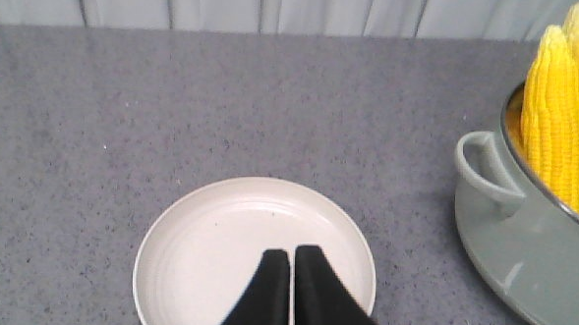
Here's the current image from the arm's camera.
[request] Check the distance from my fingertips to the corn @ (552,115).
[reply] 13.2in.
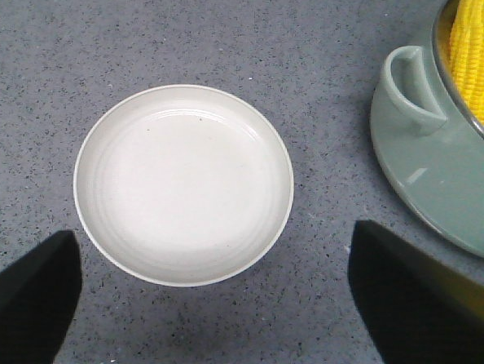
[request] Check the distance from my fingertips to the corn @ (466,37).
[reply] 11.9in.
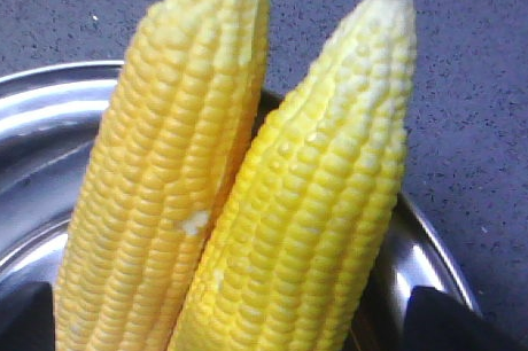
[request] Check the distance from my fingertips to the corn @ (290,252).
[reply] 0.9in.
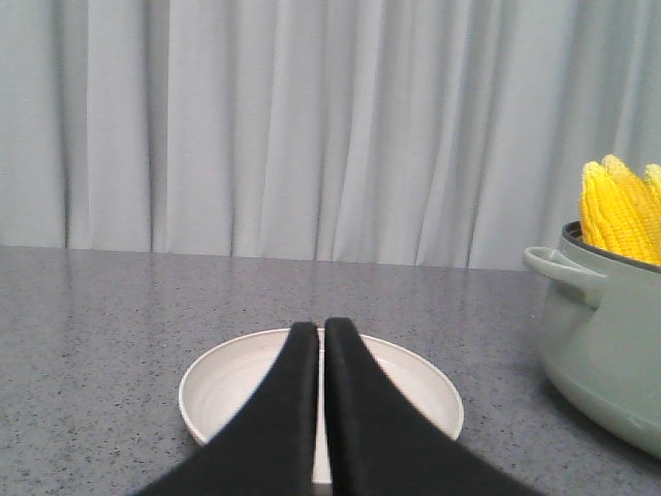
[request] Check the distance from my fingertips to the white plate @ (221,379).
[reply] 11.2in.
